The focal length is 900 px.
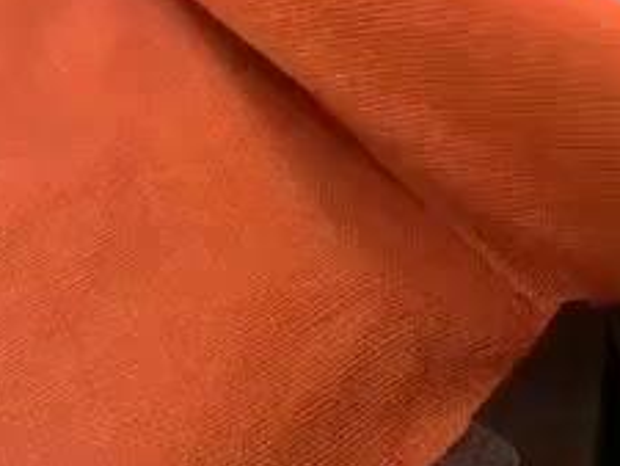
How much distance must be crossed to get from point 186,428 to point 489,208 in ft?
0.157

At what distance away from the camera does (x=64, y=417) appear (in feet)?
0.407

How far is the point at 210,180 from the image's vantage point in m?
0.134

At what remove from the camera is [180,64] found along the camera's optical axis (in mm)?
142

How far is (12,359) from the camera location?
128 millimetres

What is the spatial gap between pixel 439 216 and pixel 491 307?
15mm

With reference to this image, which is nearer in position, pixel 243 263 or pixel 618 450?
pixel 618 450

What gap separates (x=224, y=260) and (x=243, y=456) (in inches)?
1.06

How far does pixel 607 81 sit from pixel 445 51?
2.2 centimetres

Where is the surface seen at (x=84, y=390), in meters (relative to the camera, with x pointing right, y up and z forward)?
(-0.028, -0.020, 0.125)

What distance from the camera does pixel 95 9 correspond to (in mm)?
147

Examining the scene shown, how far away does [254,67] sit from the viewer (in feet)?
0.465

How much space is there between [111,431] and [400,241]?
0.145 feet

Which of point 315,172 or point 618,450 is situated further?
point 315,172

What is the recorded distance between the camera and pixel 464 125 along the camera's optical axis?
0.376 feet

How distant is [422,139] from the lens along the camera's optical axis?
11.9 cm

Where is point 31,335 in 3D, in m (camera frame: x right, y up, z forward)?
(-0.035, -0.013, 0.129)

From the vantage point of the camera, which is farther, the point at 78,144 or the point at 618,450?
the point at 78,144

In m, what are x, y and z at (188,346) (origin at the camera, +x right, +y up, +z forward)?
(-0.015, -0.015, 0.125)

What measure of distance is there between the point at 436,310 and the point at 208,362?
0.031 m

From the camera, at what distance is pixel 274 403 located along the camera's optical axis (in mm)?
120
